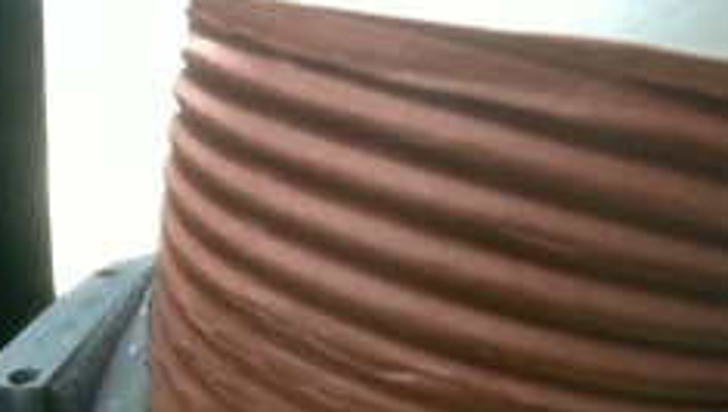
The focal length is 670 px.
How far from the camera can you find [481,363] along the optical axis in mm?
51

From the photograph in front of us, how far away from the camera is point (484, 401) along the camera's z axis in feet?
0.168

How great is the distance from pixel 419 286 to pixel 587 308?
0.013 metres

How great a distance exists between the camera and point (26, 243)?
128.6 centimetres

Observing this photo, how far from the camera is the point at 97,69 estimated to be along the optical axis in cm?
265.2

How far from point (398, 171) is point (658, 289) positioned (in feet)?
0.073

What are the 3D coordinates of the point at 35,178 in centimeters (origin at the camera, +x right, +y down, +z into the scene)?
(-63.1, -5.3, 129.1)

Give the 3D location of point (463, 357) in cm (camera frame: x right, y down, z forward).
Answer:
(0.8, 1.2, 5.1)

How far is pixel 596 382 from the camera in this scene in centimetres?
5.2

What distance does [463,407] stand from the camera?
2.01 inches

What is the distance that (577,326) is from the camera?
5.1 centimetres

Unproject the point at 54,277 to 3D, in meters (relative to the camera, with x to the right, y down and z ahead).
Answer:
(-0.593, 0.137, 1.275)

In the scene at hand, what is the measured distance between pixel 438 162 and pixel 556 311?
0.014m

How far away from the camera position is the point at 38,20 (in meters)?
1.303

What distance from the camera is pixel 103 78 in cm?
266.6

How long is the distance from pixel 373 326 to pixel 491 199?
0.013 meters
